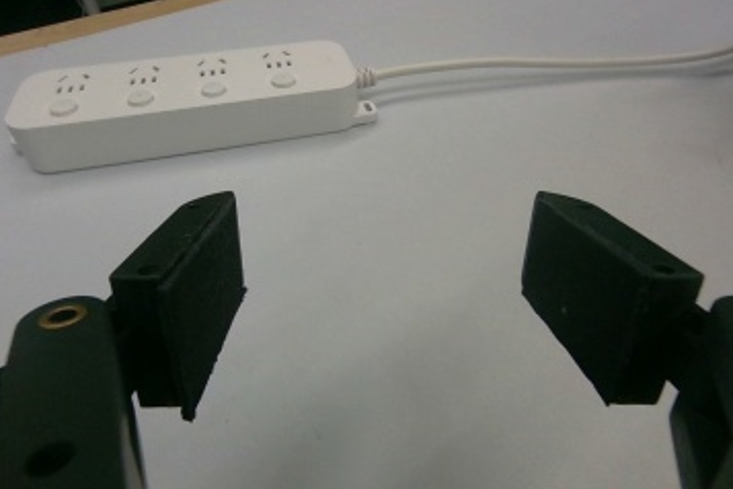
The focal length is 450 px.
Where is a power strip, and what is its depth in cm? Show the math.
Location: (103, 114)
Edges: (9, 127), (355, 78)
Apparent span = √((355 − 9)² + (127 − 78)²) = 349 px
Physical span ≈ 19.5 cm
Distance = focal length × physical span / apparent span = 450 × 19.5 / 349 = 25.1 cm
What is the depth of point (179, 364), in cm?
7.8
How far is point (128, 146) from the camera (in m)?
0.260
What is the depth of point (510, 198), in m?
0.249
